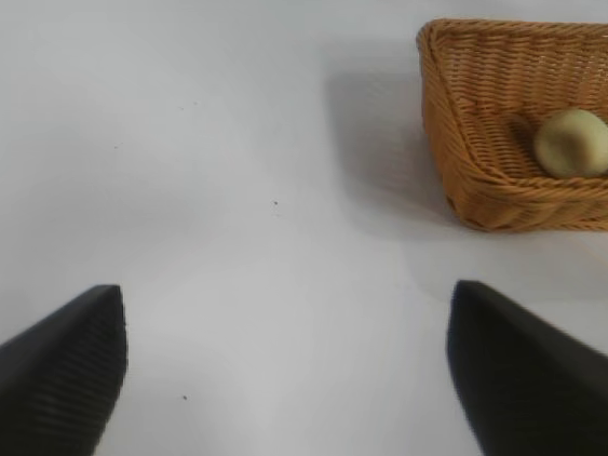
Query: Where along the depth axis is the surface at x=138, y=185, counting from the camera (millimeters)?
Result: about 452 mm
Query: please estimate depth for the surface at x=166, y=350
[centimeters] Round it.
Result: about 37 cm
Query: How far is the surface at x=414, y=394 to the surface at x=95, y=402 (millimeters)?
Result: about 299 mm
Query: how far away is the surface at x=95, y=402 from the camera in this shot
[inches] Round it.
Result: about 4 in
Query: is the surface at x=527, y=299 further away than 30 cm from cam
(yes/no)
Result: yes
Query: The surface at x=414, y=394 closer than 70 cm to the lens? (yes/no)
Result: yes
